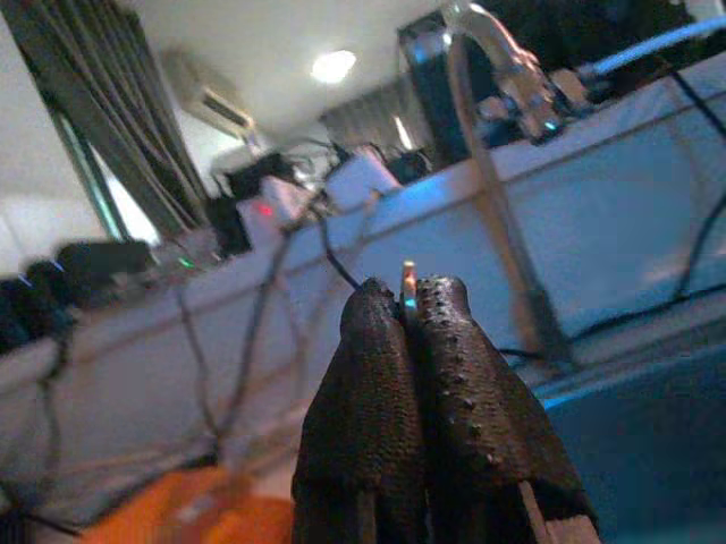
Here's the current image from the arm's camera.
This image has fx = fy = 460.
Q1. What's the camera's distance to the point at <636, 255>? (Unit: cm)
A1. 49.3 cm

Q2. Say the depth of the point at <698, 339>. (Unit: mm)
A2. 424 mm

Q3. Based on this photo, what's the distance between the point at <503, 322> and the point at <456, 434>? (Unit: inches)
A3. 18.4 in

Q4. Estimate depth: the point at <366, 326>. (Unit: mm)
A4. 75 mm

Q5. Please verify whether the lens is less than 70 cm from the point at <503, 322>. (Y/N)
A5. Y

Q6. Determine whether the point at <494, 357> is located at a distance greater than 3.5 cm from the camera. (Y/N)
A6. Y

